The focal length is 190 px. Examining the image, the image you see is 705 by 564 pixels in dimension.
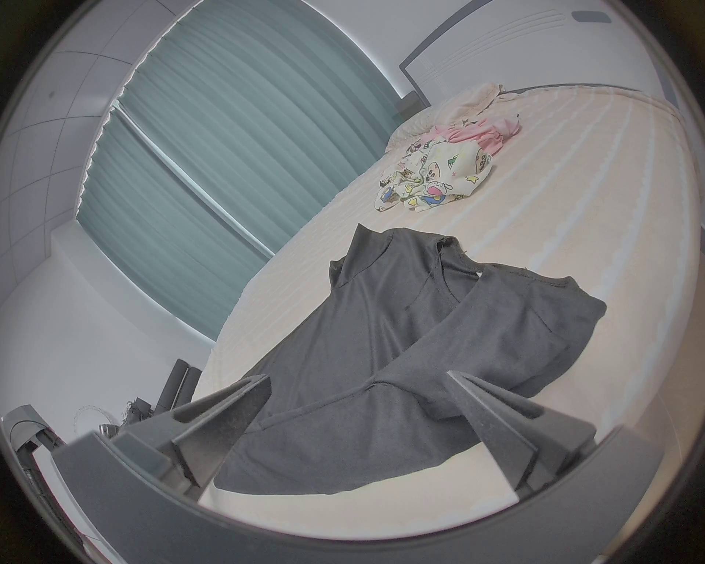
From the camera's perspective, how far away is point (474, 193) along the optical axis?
291 millimetres

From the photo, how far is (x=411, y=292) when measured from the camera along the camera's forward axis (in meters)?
0.254

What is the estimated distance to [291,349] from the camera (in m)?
0.362

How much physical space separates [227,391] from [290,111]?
5.828ft

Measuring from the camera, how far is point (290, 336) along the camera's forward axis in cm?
39.3

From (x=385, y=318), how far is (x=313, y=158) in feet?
5.159

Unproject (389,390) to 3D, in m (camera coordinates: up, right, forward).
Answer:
(-0.114, 0.039, 0.182)

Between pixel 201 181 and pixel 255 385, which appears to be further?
pixel 201 181

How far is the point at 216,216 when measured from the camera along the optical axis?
141.9 centimetres

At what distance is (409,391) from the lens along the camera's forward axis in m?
0.167

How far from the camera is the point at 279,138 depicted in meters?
1.221

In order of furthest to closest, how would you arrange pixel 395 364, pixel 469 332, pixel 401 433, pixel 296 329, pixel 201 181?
pixel 201 181 > pixel 296 329 > pixel 395 364 > pixel 469 332 > pixel 401 433

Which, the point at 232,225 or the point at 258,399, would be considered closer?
the point at 258,399

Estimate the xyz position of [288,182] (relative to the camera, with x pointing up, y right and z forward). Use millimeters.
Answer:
(822, -532, 1423)

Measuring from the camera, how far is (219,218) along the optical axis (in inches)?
56.59

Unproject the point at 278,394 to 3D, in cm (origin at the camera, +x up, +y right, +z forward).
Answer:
(-19.8, -13.0, 29.4)

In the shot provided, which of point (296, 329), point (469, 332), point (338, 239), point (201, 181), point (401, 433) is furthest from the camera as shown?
point (201, 181)

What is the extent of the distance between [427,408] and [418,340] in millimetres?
73

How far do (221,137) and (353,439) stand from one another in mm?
1928

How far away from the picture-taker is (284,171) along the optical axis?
1368 mm

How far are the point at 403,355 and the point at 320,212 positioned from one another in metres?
1.179

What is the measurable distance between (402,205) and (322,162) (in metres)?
1.279

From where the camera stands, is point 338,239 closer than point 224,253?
Yes
